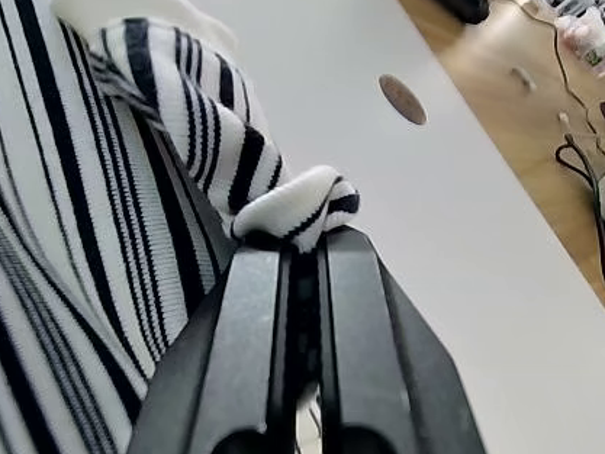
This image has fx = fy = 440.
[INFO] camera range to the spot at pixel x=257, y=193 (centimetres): 8
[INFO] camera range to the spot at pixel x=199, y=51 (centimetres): 10
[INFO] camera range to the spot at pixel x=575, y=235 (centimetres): 42
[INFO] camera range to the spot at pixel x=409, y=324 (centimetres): 7
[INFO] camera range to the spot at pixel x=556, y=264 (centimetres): 36
